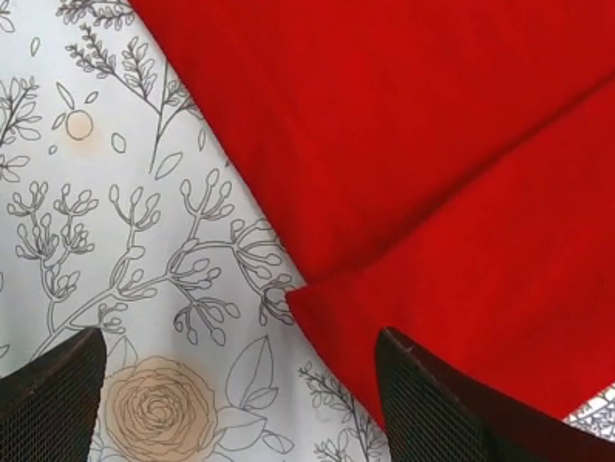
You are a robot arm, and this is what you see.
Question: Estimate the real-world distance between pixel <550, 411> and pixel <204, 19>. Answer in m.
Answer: Around 0.157 m.

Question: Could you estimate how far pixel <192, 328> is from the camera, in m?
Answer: Around 0.192 m.

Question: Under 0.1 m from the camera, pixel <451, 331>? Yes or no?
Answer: No.

